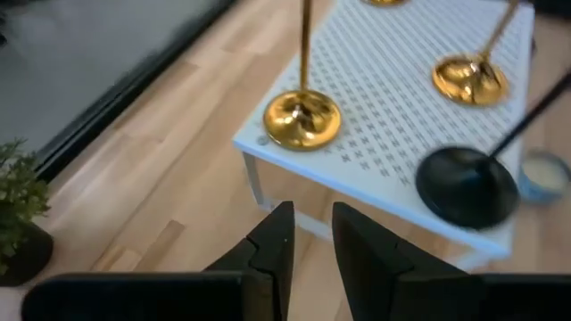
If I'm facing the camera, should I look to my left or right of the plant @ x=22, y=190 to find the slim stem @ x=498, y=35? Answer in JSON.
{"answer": "left"}
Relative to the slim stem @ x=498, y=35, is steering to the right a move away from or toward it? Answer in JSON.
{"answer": "toward"}
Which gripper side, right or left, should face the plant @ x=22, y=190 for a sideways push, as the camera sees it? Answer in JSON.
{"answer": "left"}
